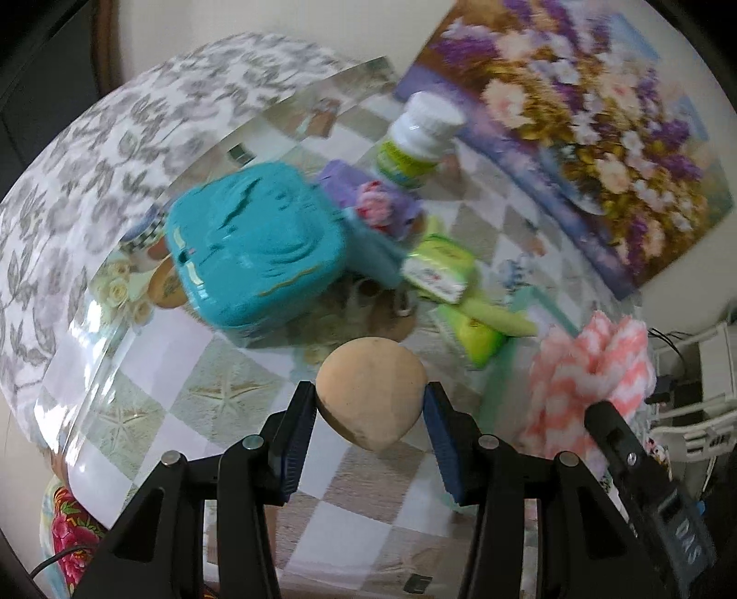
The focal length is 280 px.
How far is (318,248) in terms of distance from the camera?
12.8 cm

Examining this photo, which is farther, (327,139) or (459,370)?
(327,139)

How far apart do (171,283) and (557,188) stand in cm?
52.5

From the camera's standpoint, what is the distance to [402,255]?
208mm

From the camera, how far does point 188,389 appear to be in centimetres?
16.2

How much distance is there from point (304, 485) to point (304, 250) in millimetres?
156

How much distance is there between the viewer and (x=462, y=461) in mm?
71

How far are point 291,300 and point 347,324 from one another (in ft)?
0.307

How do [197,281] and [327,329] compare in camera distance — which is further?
[327,329]

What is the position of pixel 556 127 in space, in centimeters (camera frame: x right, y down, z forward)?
(28.4, -28.5, 28.1)

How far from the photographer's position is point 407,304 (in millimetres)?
238

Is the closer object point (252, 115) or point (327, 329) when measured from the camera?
point (327, 329)

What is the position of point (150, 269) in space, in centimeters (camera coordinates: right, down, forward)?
(-16.8, -3.7, 17.0)

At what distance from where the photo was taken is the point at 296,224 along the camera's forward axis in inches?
4.93

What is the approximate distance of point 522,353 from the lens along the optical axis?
0.748 ft

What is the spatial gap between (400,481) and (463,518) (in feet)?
0.262

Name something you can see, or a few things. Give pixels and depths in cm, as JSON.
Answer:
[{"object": "teal plastic case", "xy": [256, 249], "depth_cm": 11.6}, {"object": "white-capped green-labelled bottle", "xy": [415, 143], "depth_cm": 20.9}, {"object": "tan teardrop-shaped sponge", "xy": [372, 392], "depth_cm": 11.4}, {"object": "yellow-green cloth", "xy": [493, 318], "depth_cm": 22.0}]

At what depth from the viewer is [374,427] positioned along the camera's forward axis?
0.367ft
